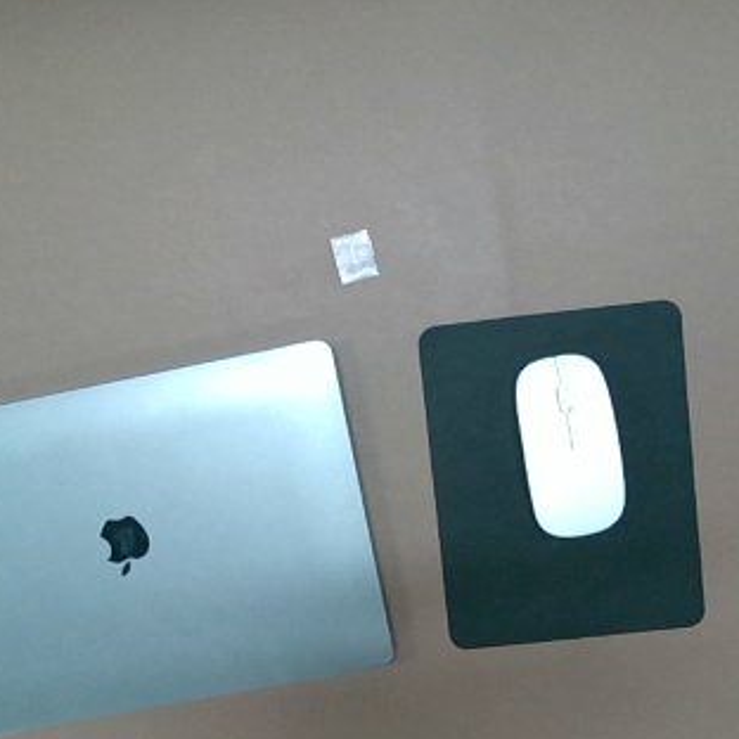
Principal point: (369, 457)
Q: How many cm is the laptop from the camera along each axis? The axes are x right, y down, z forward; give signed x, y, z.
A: (-14.0, 5.3, 58.5)
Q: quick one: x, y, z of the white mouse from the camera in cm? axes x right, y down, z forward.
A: (12.5, -1.3, 57.7)
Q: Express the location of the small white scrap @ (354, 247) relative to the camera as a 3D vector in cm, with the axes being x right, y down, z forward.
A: (-1.0, -13.1, 57.2)
